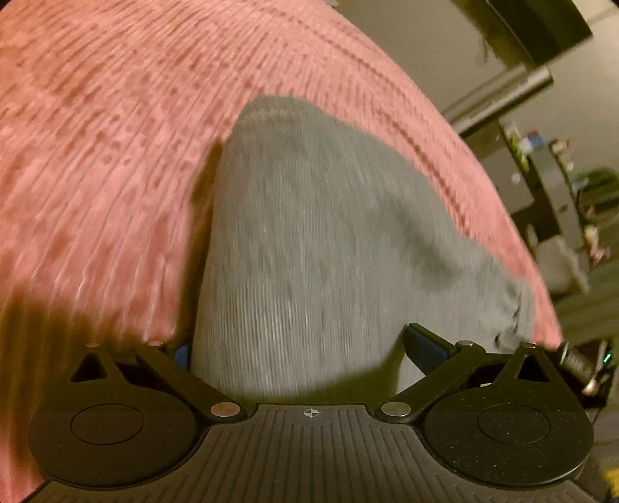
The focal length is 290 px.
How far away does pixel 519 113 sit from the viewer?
122.5 centimetres

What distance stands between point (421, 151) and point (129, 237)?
345mm

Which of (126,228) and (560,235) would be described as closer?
(126,228)

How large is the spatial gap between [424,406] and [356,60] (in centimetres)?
41.3

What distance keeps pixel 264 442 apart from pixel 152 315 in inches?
3.76

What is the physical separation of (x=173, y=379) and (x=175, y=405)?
1.4 cm

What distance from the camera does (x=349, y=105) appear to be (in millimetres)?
273

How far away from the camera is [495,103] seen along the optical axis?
115.5 cm

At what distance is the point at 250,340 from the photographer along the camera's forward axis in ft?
0.320

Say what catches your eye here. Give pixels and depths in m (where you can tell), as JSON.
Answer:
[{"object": "cluttered shelf", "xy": [549, 174], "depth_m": 1.150}, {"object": "pink ribbed bedspread", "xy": [116, 155], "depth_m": 0.123}, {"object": "grey sweatpants", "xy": [333, 240]}]

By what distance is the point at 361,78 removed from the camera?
0.316m

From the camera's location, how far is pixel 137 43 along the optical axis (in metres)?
0.142

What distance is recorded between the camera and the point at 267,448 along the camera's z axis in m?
0.049

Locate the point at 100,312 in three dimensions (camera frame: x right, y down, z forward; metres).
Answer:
(-0.095, 0.025, 0.102)

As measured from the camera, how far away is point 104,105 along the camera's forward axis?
12.2cm

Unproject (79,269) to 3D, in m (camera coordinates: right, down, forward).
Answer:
(-0.107, 0.006, 0.100)

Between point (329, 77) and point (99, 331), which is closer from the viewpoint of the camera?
point (99, 331)

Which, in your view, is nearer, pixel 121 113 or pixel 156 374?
pixel 156 374
